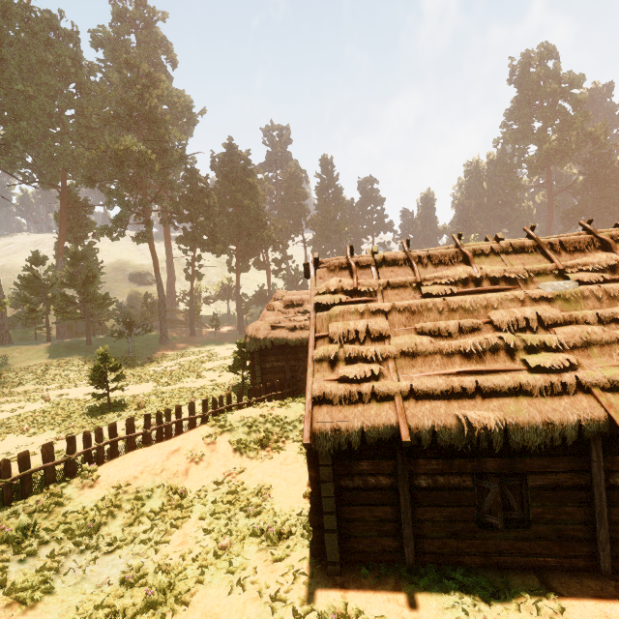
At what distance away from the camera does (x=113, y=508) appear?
934 centimetres

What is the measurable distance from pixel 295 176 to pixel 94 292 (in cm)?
4713

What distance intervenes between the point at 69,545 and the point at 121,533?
1.26 meters

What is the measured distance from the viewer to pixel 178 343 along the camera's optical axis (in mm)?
40469

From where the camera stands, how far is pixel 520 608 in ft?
19.5

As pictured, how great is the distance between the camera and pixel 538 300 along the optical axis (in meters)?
8.43

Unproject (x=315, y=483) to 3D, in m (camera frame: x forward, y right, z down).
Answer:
(7.40, 0.15, 4.15)

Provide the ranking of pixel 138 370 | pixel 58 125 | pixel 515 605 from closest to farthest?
1. pixel 515 605
2. pixel 138 370
3. pixel 58 125

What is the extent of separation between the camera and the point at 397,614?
6020 mm

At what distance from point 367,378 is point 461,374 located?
2199 mm

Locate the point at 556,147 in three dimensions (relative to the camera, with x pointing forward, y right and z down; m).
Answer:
(59.00, 47.11, -30.88)

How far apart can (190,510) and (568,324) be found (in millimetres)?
12058

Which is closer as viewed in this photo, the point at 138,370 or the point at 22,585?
the point at 22,585

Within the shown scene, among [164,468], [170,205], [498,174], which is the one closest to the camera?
[164,468]

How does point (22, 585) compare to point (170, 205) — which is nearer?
point (22, 585)

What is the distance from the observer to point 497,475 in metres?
6.98

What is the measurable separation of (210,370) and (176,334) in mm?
22368

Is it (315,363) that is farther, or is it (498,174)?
(498,174)

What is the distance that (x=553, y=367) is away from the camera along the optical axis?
7.10 meters

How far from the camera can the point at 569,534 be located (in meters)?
6.66

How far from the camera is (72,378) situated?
89.8ft

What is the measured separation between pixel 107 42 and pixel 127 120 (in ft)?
83.7

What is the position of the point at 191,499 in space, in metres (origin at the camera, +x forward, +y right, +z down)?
(10.41, -3.98, 6.39)
